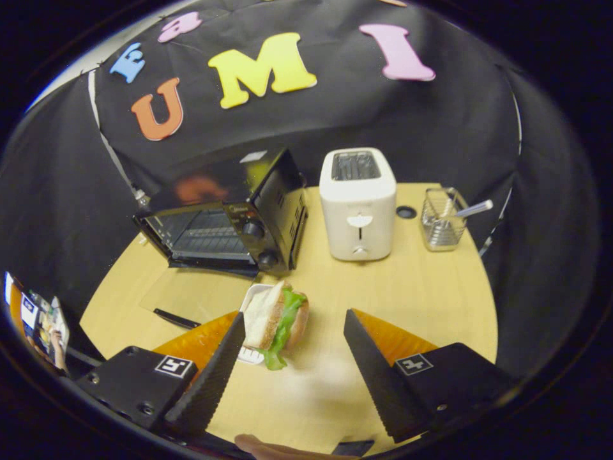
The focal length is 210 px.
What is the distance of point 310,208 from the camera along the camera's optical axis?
1.891 feet

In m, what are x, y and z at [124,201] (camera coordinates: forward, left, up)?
(0.721, 0.915, 0.175)

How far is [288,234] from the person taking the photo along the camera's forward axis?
0.39 m

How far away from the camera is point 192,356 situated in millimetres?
69

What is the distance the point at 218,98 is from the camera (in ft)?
1.74

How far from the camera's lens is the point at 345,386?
20.1cm

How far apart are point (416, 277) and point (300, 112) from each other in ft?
1.98

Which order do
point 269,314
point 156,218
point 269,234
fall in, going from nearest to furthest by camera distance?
point 269,314
point 269,234
point 156,218

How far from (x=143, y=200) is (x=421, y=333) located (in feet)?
2.38

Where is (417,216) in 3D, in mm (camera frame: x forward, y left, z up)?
(467, -283, 39)

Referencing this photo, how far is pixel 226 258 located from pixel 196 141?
593 mm

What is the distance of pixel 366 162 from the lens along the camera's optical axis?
1.333 feet

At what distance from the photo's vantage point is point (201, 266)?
1.353ft

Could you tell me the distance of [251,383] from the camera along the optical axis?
0.22 meters

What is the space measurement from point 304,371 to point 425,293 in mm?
247

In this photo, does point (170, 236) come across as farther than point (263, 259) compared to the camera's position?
Yes

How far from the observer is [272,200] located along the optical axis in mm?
329

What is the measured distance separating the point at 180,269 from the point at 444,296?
59.4cm

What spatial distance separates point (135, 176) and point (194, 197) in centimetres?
91.3

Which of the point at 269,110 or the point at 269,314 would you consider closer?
the point at 269,314

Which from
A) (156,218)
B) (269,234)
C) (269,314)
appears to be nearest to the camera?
(269,314)

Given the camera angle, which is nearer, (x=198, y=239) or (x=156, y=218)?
(x=156, y=218)

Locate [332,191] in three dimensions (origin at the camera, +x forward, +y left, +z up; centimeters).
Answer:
(31.6, -4.1, 6.9)
